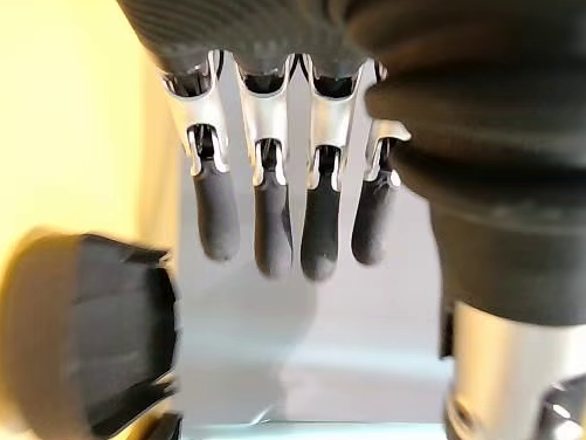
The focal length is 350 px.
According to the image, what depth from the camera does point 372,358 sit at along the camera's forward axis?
88.3 centimetres

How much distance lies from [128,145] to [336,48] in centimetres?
36.3

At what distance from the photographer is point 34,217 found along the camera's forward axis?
0.238 metres

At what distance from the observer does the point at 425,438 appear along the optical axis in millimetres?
889

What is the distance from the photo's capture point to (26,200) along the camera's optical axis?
230mm

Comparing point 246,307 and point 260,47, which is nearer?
point 260,47

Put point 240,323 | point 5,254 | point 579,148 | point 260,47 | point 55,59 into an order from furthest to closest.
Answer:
point 240,323 → point 55,59 → point 5,254 → point 260,47 → point 579,148

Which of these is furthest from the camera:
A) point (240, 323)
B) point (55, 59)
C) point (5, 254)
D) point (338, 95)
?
point (240, 323)

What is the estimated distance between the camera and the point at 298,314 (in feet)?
2.843

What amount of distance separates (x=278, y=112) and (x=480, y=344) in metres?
0.109

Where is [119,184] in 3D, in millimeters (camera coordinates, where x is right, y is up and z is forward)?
(-179, 37, 373)

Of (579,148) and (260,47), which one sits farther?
(260,47)

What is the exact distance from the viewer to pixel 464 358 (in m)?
0.064

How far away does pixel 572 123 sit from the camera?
4.4 cm

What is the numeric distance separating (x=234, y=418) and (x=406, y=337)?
0.465 m

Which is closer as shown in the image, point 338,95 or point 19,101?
point 338,95

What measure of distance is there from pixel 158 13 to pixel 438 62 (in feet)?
0.198

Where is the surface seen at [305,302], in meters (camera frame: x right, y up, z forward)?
(0.032, -0.203, 0.867)

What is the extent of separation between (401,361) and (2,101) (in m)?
0.916

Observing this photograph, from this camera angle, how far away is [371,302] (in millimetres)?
879

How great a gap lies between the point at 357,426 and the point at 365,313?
285mm

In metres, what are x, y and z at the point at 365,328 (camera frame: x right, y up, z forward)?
(0.183, -0.272, 0.880)

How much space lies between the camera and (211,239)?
14.5 centimetres
